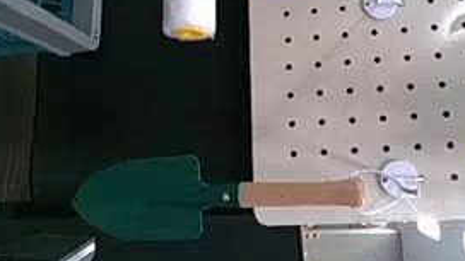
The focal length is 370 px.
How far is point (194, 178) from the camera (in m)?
0.274
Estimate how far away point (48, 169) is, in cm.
40.9
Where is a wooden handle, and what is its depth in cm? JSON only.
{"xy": [258, 193], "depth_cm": 26.5}
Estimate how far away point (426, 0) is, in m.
0.368
